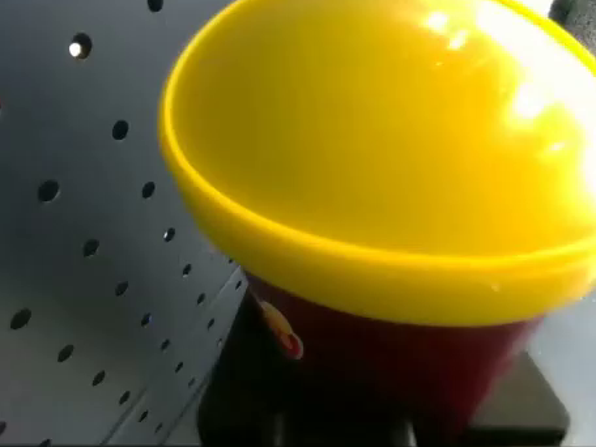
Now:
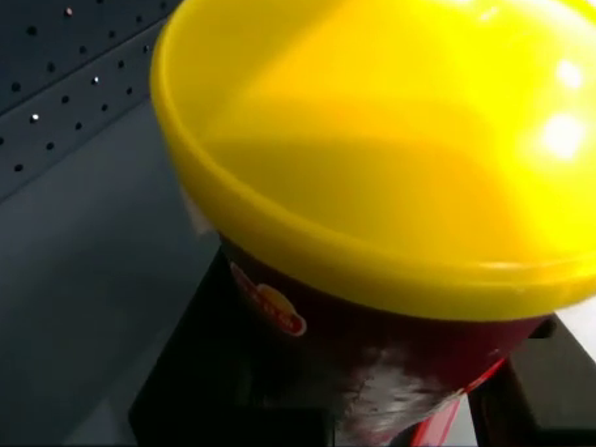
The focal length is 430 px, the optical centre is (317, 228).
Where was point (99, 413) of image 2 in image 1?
out of view
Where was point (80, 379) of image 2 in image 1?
out of view
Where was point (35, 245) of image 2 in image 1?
out of view
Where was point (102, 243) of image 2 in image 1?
out of view
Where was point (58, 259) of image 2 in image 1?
out of view
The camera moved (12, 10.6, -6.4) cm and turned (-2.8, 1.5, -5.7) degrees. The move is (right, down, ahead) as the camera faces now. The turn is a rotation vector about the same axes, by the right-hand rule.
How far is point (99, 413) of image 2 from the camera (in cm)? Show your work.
Same point in image 1: out of view, so can't triangulate
Depth ≈ 21.8 cm
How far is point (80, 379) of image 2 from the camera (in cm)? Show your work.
Same point in image 1: out of view, so can't triangulate
Depth ≈ 22.7 cm
